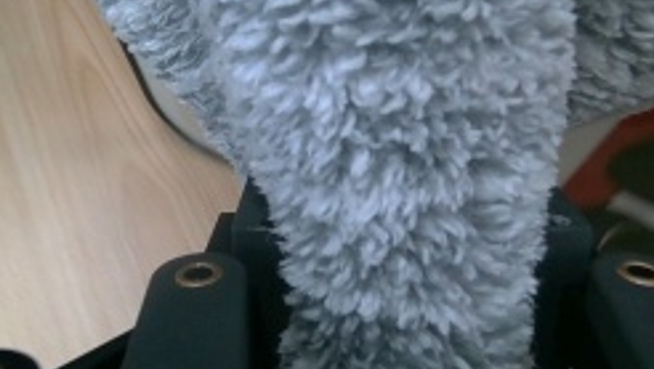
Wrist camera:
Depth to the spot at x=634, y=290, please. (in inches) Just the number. 2.7
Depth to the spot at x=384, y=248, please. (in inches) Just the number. 2.7
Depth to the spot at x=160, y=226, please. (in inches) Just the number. 9.3
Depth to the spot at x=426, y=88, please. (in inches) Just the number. 2.5
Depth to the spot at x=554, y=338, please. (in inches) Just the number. 3.1
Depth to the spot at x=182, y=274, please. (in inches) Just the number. 2.9
